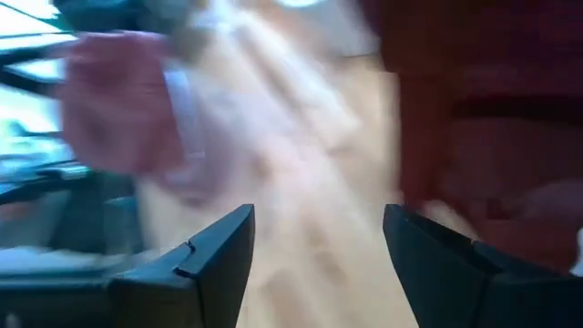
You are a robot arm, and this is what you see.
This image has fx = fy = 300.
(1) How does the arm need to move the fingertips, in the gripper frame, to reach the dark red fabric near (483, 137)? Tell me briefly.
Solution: I'd say 10.2 cm right, 0.9 cm up and 7.7 cm forward.
